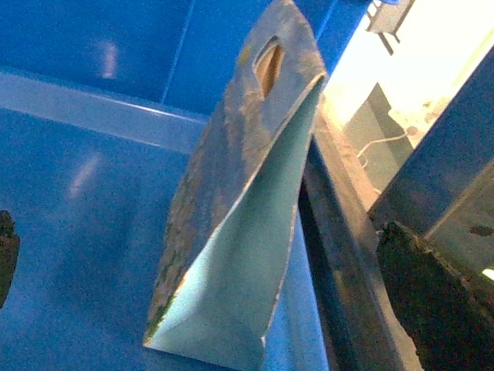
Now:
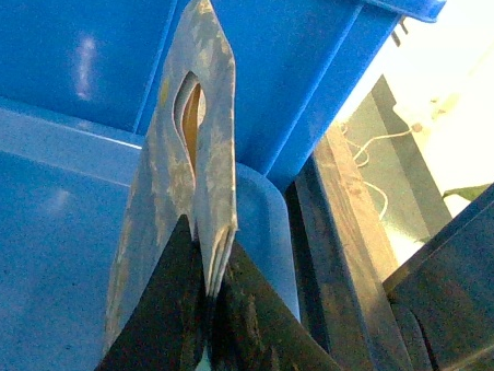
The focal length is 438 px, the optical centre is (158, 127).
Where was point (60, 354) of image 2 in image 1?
[120, 253]
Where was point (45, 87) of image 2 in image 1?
[89, 67]
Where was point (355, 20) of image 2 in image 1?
[336, 4]
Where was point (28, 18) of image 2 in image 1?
[79, 10]
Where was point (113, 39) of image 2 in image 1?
[146, 26]
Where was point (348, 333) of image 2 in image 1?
[338, 242]
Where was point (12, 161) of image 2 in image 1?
[64, 127]
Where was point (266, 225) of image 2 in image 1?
hidden
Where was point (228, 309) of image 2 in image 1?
on the gripper
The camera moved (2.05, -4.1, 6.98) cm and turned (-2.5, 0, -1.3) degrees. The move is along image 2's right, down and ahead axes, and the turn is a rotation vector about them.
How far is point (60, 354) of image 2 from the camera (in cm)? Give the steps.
In image 1: (120, 253)
Lens distortion: small
Corrected for the turn = (120, 253) rotated by (2.5, 0, 1.3) degrees = (118, 232)
Disparity in y = 232 − 354 = -122 px
Pixels from centre = 232 − 127 = 105 px
Depth = (focal length × move down − pixels from centre × move ahead) / disparity = (438 × (-4.1) − 105 × 6.98) / (-122) = (-1795.8 − 732.9) / (-122) = -2528.7 / (-122) = 20.7 cm
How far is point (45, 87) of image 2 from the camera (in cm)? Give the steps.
In image 1: (89, 67)
Lens distortion: small
Corrected for the turn = (89, 67) rotated by (2.5, 0, 1.3) degrees = (90, 46)
Disparity in x = 90 − 45 = 45 px
Pixels from centre = 90 − 158 = -68 px
Depth = (focal length × move right − pixels from centre × move ahead) / disparity = (438 × 2.05 − (-68) × 6.98) / 45 = (897.9 − (-474.64)) / 45 = 1372.54 / 45 = 30.5 cm
